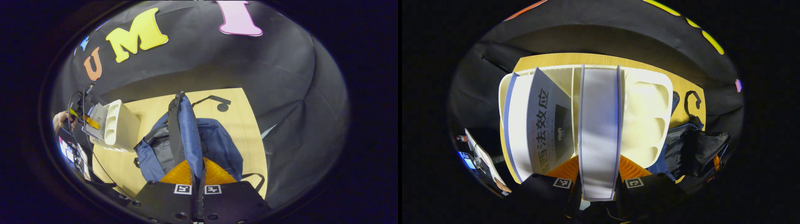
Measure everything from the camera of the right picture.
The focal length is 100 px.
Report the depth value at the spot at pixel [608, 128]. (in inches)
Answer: 3.6 in
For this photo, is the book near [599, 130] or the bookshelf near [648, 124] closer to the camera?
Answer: The book
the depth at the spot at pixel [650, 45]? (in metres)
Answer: 0.220 m
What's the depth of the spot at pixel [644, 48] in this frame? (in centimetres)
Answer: 24.5 cm
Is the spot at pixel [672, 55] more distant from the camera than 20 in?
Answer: No
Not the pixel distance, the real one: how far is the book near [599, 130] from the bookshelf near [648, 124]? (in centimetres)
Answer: 9.8 cm
